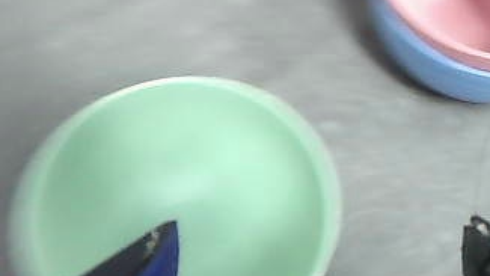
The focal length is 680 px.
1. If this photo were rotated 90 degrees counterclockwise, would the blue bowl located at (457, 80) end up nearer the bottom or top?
Top.
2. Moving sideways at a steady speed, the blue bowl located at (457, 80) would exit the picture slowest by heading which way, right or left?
Left.
